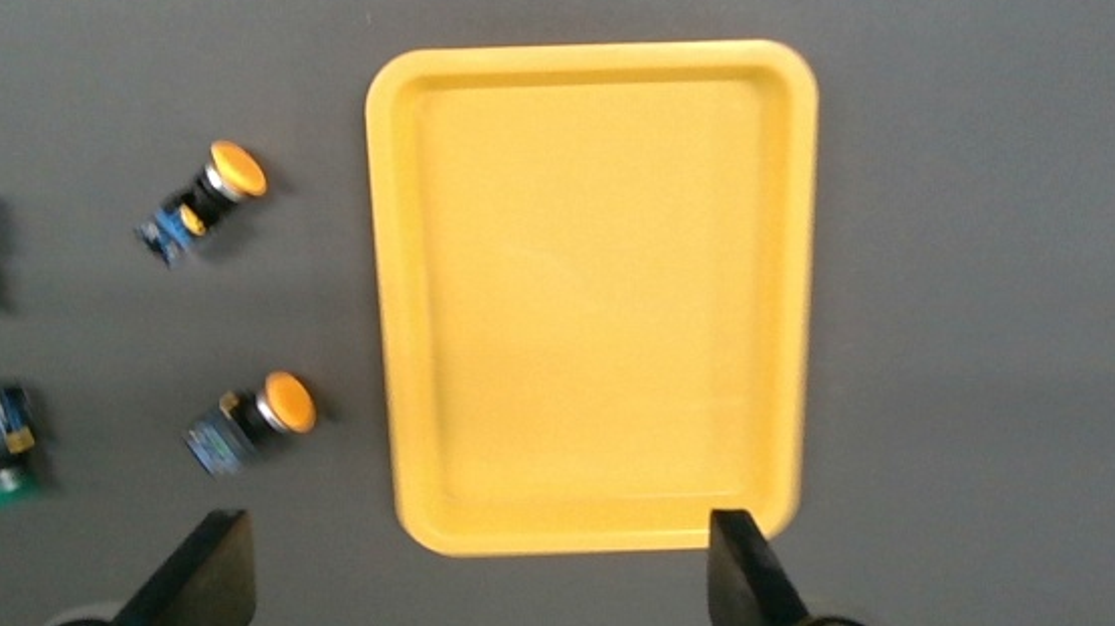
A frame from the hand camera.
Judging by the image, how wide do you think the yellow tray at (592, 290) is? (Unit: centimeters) About 26.9 cm.
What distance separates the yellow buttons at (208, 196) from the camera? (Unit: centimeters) About 47.5 cm.
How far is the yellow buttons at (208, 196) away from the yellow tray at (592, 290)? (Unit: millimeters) About 249 mm.
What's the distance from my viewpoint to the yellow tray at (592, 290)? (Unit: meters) About 0.513 m.
